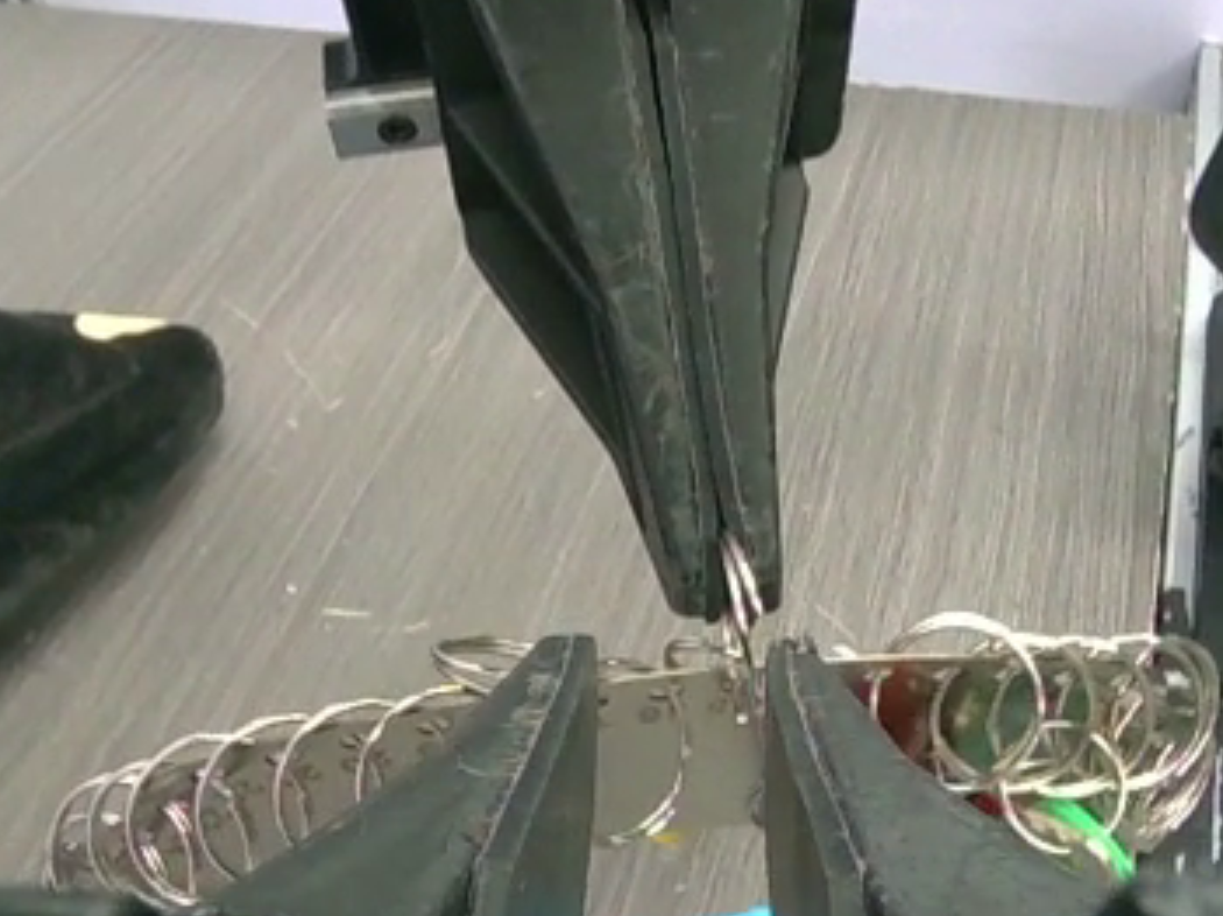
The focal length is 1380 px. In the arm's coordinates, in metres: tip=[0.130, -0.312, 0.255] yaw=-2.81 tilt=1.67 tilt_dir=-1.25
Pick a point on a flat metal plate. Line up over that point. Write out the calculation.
Flat metal plate: at (665, 725)
Spot straight below the gripper: (694, 830)
Offset right in the image ≈ -0.003 m
Offset up in the image ≈ 0.009 m
Image right, in the arm's axes = (cos(yaw), sin(yaw)) = (cos(-2.81), sin(-2.81)) = (-0.946, -0.326)
Image up, in the arm's axes = (-sin(yaw), cos(yaw)) = (0.326, -0.946)
Move = offset right * image right + offset up * image up = -0.003 * (-0.946, -0.326) + 0.009 * (0.326, -0.946) = (0.006, -0.008) m
Goal = tip + move = (0.130, -0.312) + (0.006, -0.008) = (0.136, -0.320) m
Distance to move = sqrt(0.006^2 + (-0.008)^2) = 0.010 m
Already lined up (within 0.02 m)? 0.010 < 0.02, so yes
